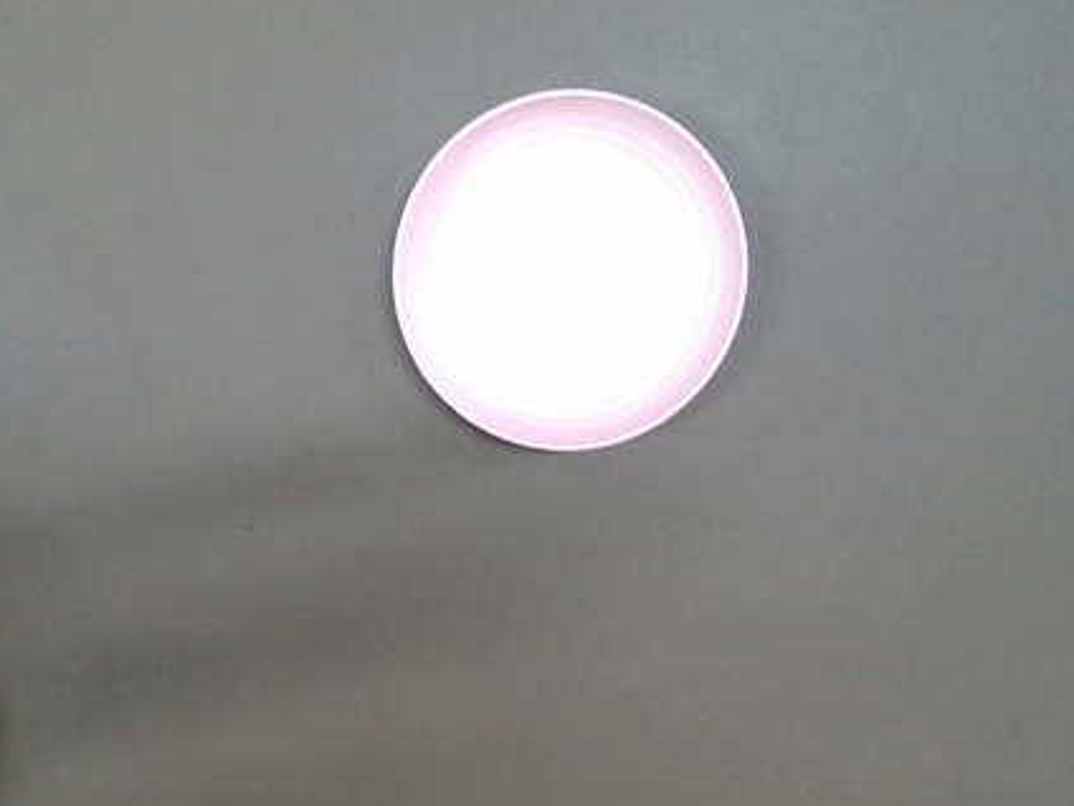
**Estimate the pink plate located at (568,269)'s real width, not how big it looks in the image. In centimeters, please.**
19.8cm

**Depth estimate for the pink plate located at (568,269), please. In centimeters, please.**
56.2cm

